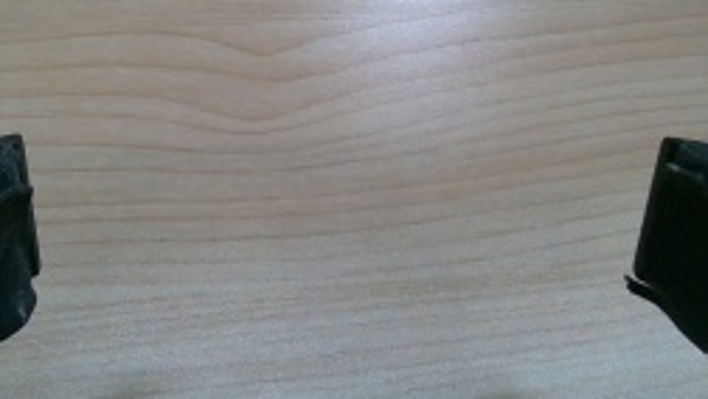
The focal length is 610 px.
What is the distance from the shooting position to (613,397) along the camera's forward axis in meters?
0.12

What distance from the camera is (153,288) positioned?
12.6 cm

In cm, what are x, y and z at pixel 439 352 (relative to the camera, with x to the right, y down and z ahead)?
(1.6, 3.0, 12.5)

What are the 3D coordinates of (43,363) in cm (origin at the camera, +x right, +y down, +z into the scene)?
(-6.0, 3.2, 11.4)

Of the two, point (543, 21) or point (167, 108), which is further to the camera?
point (543, 21)

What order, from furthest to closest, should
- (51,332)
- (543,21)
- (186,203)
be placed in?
(543,21), (186,203), (51,332)

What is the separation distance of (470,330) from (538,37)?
0.10m

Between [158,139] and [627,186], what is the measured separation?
114 mm

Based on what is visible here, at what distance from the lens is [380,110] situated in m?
0.16

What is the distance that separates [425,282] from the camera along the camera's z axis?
5.27 inches

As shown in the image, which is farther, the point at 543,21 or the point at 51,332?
the point at 543,21

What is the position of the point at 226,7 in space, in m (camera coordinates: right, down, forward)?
(-0.039, -0.059, 0.181)

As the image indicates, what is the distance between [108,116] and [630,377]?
13.1cm

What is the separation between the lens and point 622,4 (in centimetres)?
19.7

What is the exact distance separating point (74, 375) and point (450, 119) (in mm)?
107

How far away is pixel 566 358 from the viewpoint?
12.8 centimetres

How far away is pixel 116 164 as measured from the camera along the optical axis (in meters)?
0.14

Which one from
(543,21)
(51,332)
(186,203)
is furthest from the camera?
(543,21)

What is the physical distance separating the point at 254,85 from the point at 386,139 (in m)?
0.04

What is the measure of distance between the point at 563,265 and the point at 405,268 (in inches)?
1.34

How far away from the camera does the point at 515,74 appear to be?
0.17 metres

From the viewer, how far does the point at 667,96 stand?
17.4 centimetres

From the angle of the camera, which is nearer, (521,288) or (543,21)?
(521,288)
